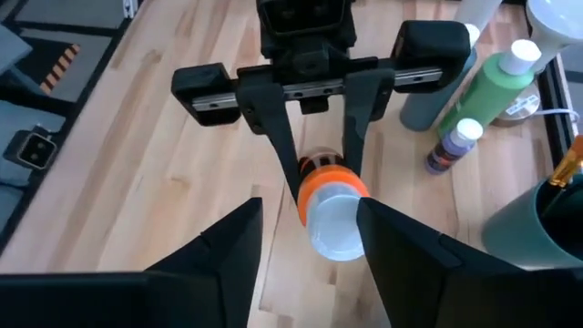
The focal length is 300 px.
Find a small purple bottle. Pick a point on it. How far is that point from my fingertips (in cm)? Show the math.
Where the fingertips would meet: pixel (318, 212), depth ≈ 10.9 cm
Small purple bottle: pixel (456, 145), depth ≈ 34.0 cm
Ahead = object depth − fingertip depth = 34.0 − 10.9 = 23.1 cm
Right of the fingertips ≈ 18.2 cm
Down from the fingertips ≈ -3.7 cm
Straight-line distance = √(ahead² + right² + down²) = √(23.1² + 18.2² + (-3.7)²) = 29.6 cm
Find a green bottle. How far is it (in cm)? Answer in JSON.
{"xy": [505, 76], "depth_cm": 30.3}
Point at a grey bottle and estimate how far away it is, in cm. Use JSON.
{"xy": [424, 105], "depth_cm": 39.0}
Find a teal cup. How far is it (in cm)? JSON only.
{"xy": [519, 241], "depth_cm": 29.0}
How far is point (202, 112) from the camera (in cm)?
21.9
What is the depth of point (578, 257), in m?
0.28
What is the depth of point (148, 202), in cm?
41.8
